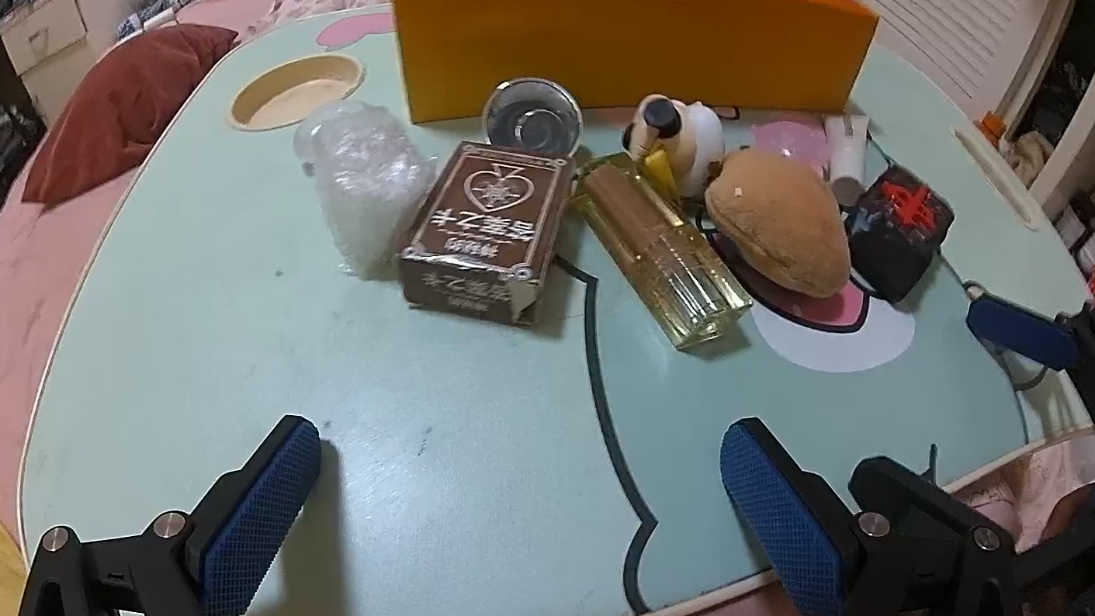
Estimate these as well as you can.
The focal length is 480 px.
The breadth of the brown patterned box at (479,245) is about 4.0 cm.
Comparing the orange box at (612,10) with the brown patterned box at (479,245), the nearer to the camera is the brown patterned box.
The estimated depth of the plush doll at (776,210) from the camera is 12.4 cm.
